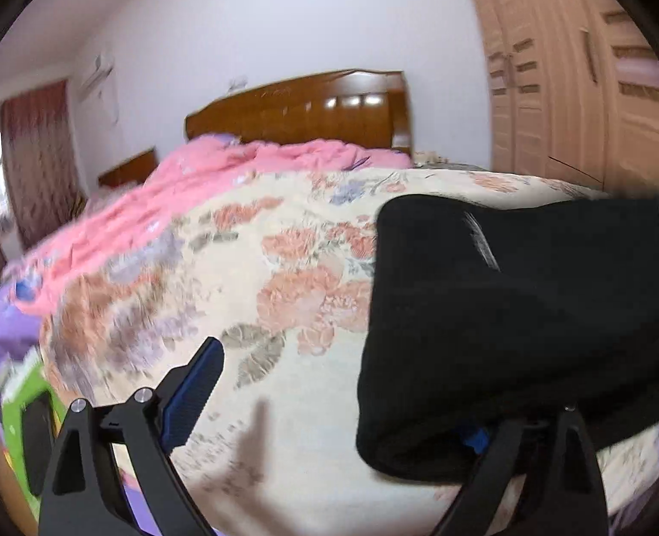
Seen from the camera, the floral quilt near 281,265 lies at a depth of 24.2 centimetres.
Taking depth into account, the floral quilt near 281,265 and the point at 409,103 are 170.7 centimetres apart.
The point at 349,116 appears at a camera distance of 146.2 centimetres.
Between the point at 212,227 and the point at 325,469, the one closer to the camera is the point at 325,469.
The point at 200,207 appears at a camera distance of 41.9 centimetres.
The camera is separated from the point at 141,113 by 182.8 centimetres.
